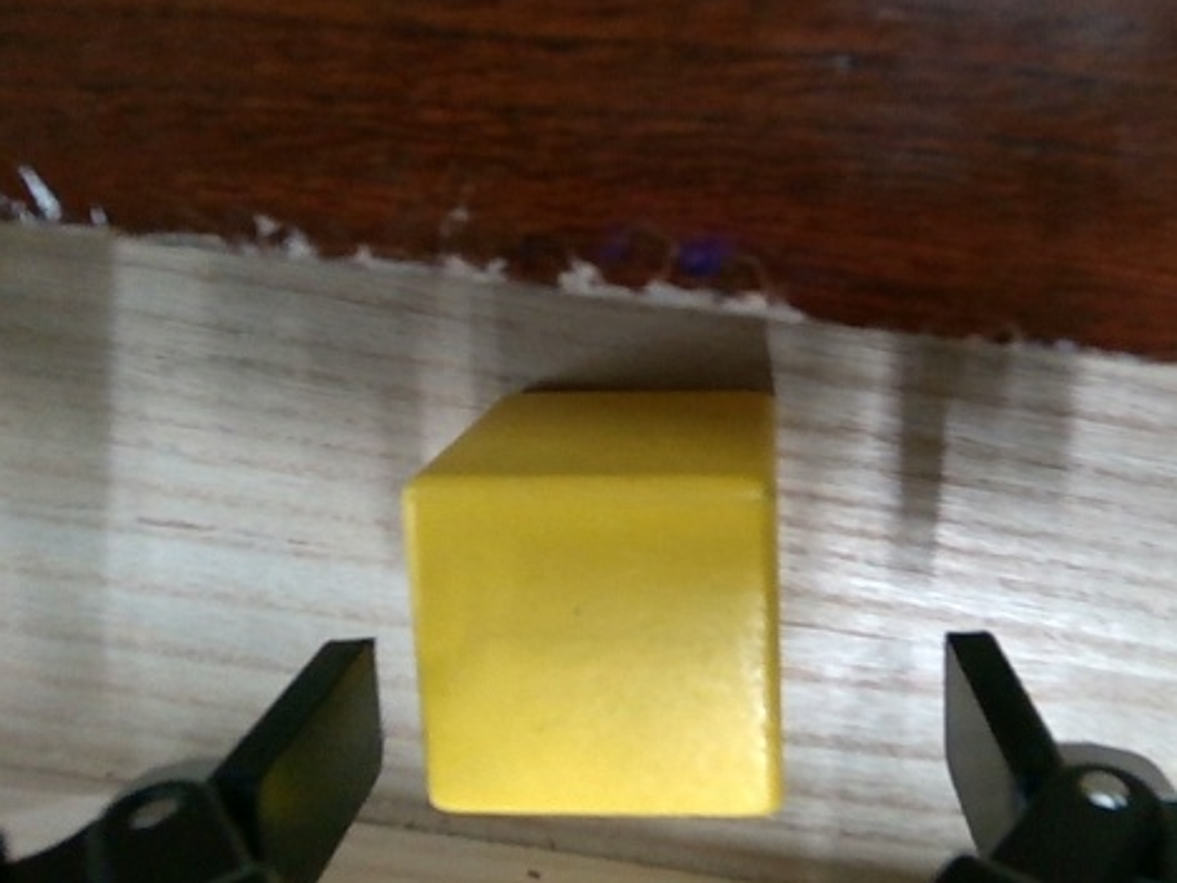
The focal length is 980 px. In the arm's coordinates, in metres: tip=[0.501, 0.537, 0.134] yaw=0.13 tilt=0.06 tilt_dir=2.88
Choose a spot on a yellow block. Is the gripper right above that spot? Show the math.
Yellow block: pixel (596, 603)
Where the gripper would land: (662, 653)
Offset right in the picture: about -0.005 m
Offset up in the picture: about 0.023 m
Picture right, in the arm's axes = (cos(yaw), sin(yaw)) = (cos(0.13), sin(0.13)) = (0.992, 0.130)
Picture up, in the arm's axes = (-sin(yaw), cos(yaw)) = (-0.130, 0.992)
Move = offset right * picture right + offset up * picture up = -0.005 * (0.992, 0.130) + 0.023 * (-0.130, 0.992) = (-0.008, 0.022) m
New position = tip + move = (0.501, 0.537) + (-0.008, 0.022) = (0.493, 0.559) m
Distance to move = sqrt((-0.008)^2 + 0.022^2) = 0.023 m
Lined up (within 0.02 m)? 0.023 >= 0.02, so no
